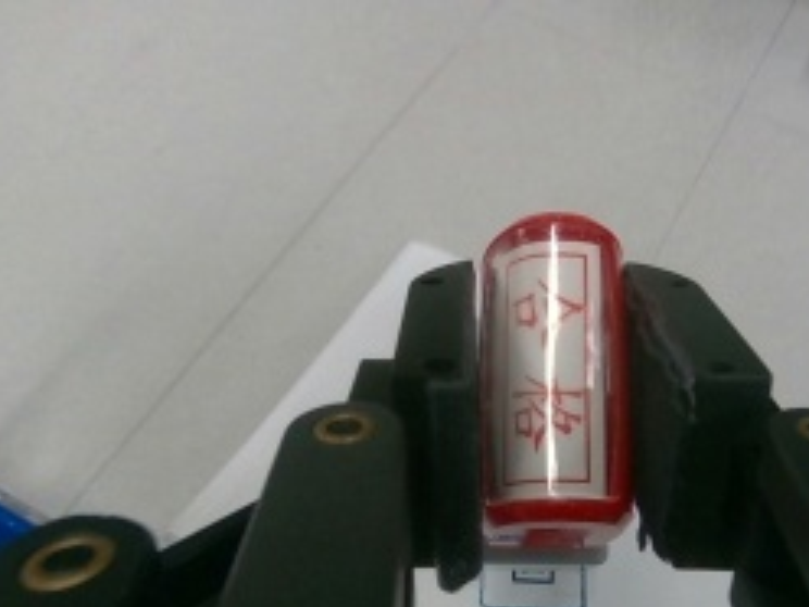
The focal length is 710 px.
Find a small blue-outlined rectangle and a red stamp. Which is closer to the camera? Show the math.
Small blue-outlined rectangle: pixel (536, 592), depth ≈ 15.9 cm
Red stamp: pixel (549, 383), depth ≈ 10.2 cm
Comparison: 10.2 < 15.9
Answer: red stamp
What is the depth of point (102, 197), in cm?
20.1
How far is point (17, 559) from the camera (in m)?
0.060
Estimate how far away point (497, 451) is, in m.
0.101
